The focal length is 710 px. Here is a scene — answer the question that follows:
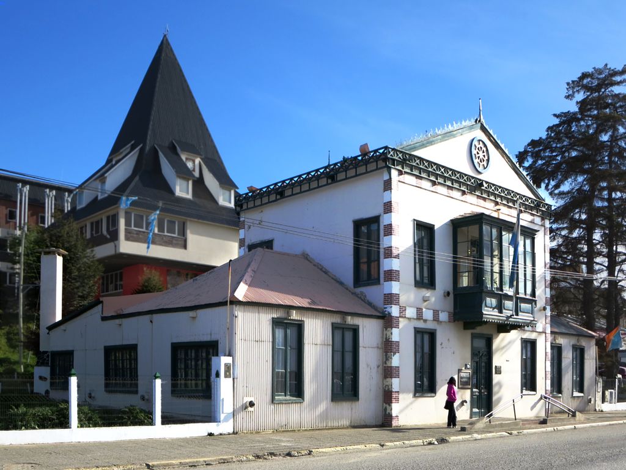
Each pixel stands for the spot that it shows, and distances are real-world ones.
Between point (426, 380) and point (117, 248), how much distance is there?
25.7 meters

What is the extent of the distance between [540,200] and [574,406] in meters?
8.81

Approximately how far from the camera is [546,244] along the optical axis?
2773 cm

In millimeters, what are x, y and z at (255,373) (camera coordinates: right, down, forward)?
(-1450, 3461, 17703)

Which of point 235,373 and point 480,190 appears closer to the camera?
point 235,373

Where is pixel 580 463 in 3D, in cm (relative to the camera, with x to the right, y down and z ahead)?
(476, 407, 1255)

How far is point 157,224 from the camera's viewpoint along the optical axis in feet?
146

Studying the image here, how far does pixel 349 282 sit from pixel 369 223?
77.3 inches

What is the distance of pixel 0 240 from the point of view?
52.4m

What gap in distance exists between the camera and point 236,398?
1719 centimetres

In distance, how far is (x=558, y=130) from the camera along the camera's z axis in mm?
36781

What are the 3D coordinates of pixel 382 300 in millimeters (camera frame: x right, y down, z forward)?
(2111, 1982, 21266)

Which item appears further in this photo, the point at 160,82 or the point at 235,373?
the point at 160,82

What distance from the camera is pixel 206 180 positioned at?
164ft

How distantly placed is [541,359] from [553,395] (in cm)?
209

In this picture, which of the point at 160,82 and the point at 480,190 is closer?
the point at 480,190

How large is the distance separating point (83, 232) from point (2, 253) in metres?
10.0

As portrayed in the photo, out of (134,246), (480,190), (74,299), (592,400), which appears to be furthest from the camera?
(134,246)

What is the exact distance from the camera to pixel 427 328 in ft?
72.9

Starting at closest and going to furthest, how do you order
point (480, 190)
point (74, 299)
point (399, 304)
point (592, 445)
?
1. point (592, 445)
2. point (399, 304)
3. point (480, 190)
4. point (74, 299)

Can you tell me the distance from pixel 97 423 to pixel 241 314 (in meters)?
4.19

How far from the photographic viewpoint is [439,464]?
12.5 meters

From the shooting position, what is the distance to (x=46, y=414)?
51.8 ft
